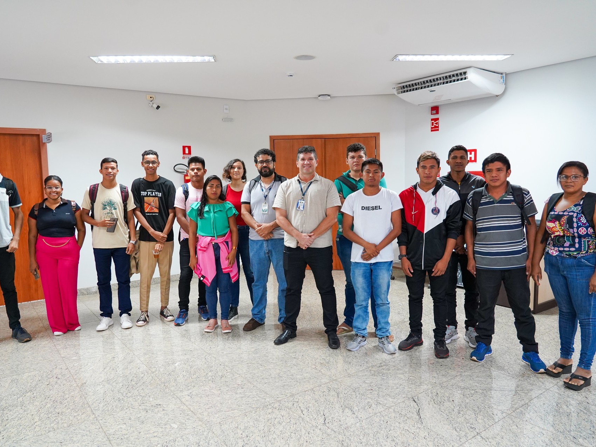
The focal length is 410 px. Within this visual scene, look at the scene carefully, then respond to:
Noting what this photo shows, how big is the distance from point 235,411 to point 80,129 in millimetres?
4378

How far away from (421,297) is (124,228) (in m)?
2.81

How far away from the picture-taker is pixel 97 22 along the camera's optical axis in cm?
327

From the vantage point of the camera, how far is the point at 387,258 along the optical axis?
10.8 ft

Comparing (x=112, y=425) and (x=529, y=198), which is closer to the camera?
(x=112, y=425)

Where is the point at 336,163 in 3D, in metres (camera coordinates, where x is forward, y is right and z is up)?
(6.56, 0.60, 0.95)

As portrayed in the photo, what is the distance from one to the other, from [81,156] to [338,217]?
3680mm

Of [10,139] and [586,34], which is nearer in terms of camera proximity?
[586,34]

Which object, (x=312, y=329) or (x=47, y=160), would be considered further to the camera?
(x=47, y=160)

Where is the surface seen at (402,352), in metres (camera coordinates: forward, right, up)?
(3.35, 0.83, -1.04)

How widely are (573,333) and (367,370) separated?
1414mm

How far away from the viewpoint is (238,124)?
6486 mm

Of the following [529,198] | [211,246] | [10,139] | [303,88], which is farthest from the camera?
[303,88]

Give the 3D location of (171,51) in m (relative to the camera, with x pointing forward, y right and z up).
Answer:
(4.08, -1.25, 1.71)

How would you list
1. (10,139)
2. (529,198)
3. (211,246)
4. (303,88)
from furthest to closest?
(303,88) > (10,139) > (211,246) > (529,198)

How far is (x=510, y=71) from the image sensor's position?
518cm

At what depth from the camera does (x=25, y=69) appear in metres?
4.44

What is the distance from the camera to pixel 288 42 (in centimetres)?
387

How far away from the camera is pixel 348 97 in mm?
6425

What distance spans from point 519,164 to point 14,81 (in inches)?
245

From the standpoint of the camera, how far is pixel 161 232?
415 cm

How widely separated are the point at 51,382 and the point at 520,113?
5.62 meters

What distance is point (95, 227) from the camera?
390cm
